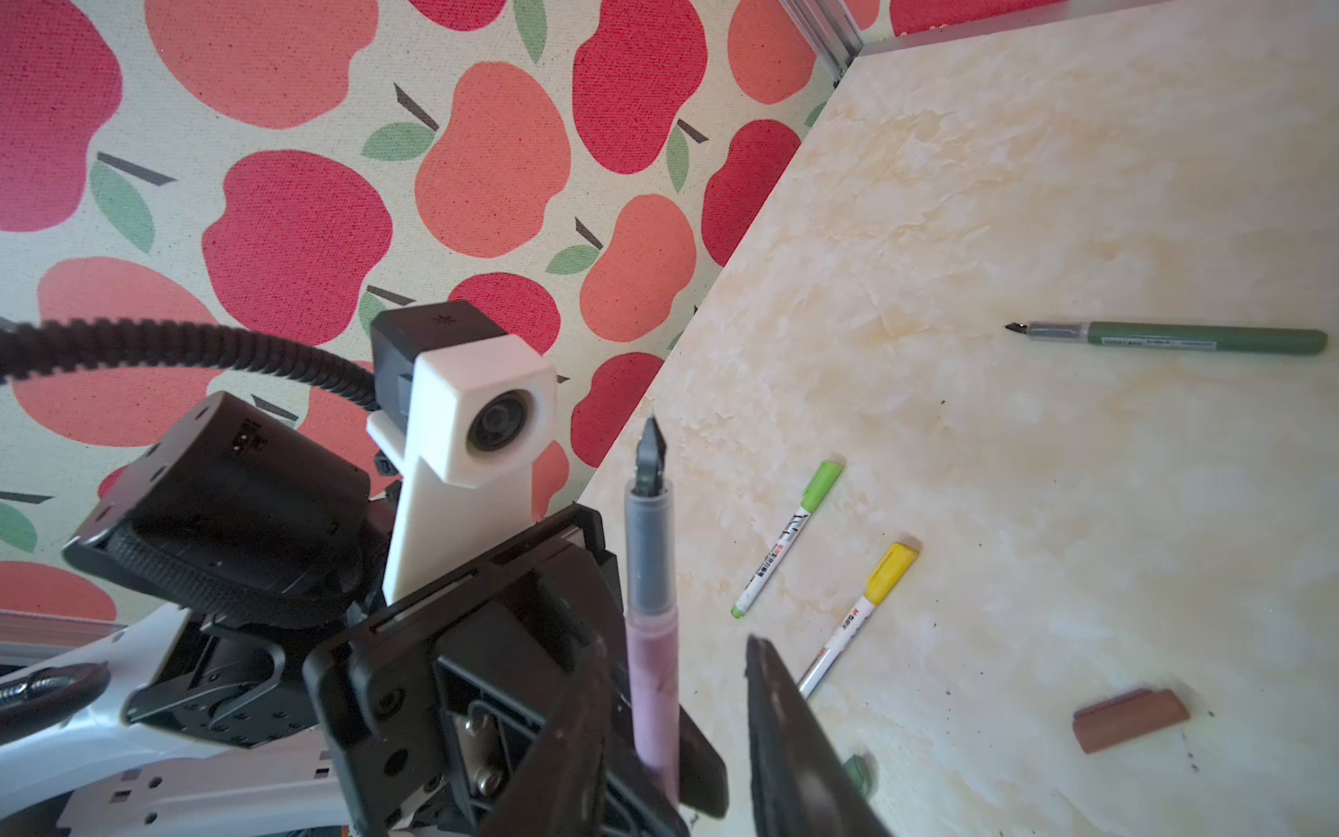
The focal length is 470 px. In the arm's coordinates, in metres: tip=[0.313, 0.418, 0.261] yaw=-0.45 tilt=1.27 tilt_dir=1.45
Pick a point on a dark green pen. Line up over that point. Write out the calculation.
Dark green pen: at (1201, 338)
Going straight down, the gripper lands at: (1031, 732)
Offset right in the image ≈ 0.139 m
Offset up in the image ≈ 0.142 m
Image right, in the arm's axes = (cos(yaw), sin(yaw)) = (cos(-0.45), sin(-0.45)) = (0.900, -0.435)
Image up, in the arm's axes = (-sin(yaw), cos(yaw)) = (0.435, 0.900)
Move = offset right × image right + offset up × image up = 0.139 × (0.900, -0.435) + 0.142 × (0.435, 0.900) = (0.187, 0.067) m
Goal = tip + move = (0.313, 0.418) + (0.187, 0.067) = (0.500, 0.485) m
Length of the move = √(0.187² + 0.067²) = 0.199 m
Already lined up (within 0.02 m)? 0.199 ≥ 0.02, so no
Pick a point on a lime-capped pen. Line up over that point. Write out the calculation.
Lime-capped pen: at (830, 469)
Going straight down, the gripper lands at: (1031, 732)
Offset right in the image ≈ -0.066 m
Offset up in the image ≈ 0.161 m
Image right, in the arm's axes = (cos(yaw), sin(yaw)) = (cos(-0.45), sin(-0.45)) = (0.900, -0.435)
Image up, in the arm's axes = (-sin(yaw), cos(yaw)) = (0.435, 0.900)
Move = offset right × image right + offset up × image up = -0.066 × (0.900, -0.435) + 0.161 × (0.435, 0.900) = (0.011, 0.174) m
Goal = tip + move = (0.313, 0.418) + (0.011, 0.174) = (0.324, 0.592) m
Length of the move = √(0.011² + 0.174²) = 0.174 m
Already lined up (within 0.02 m)? 0.174 ≥ 0.02, so no
